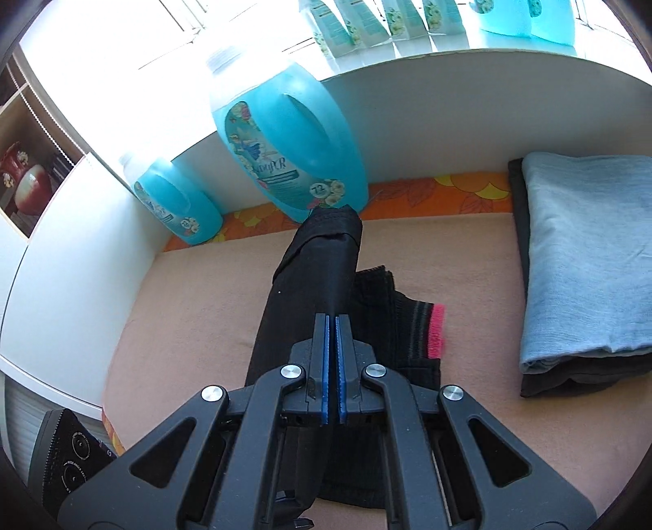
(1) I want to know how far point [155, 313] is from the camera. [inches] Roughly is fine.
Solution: 18 in.
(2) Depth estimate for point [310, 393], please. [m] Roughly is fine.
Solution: 0.07 m.
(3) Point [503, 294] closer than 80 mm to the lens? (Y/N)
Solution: N.
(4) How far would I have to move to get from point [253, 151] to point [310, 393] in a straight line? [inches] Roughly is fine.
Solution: 11 in.
